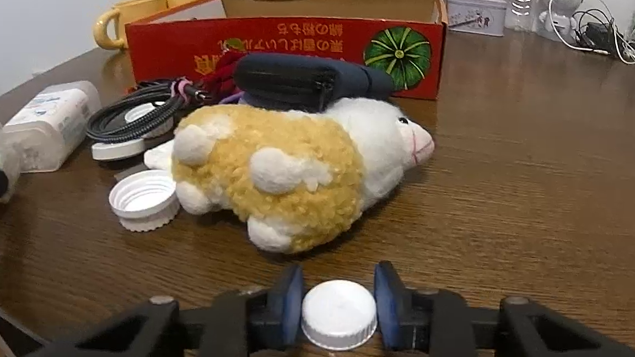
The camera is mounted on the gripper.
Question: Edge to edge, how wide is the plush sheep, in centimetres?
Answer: 6

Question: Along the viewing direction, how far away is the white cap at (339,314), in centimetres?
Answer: 13

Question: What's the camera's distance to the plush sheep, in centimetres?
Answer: 16

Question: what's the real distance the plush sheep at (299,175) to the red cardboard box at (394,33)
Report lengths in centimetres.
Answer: 22

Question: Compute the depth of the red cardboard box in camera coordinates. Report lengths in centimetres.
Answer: 33

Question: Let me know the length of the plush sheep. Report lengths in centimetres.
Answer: 12

